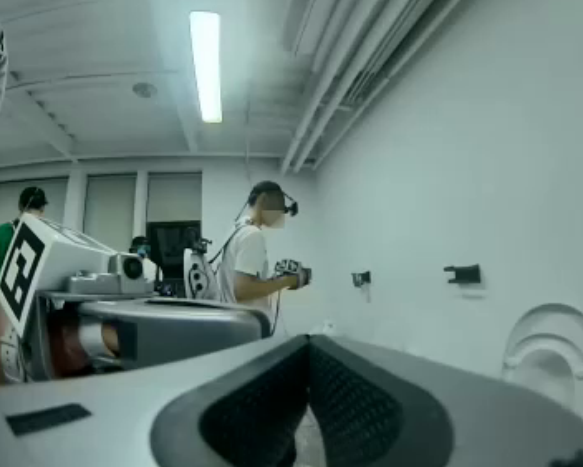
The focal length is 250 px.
**Question:** What's the depth to the spot at pixel (456, 340)? A rough figure will do.
**Answer:** 117 centimetres

**Question:** Check whether the spot at pixel (471, 255) lies at a greater depth than the spot at pixel (81, 216). True or false?
**Answer:** False

**Question:** The spot at pixel (471, 255) is how far from the spot at pixel (178, 52)? A rough figure will do.
**Answer:** 232 centimetres

**Question:** Give an estimate of the distance between the spot at pixel (81, 216) and the spot at pixel (456, 340). A rough figure will do.
**Answer:** 381 centimetres

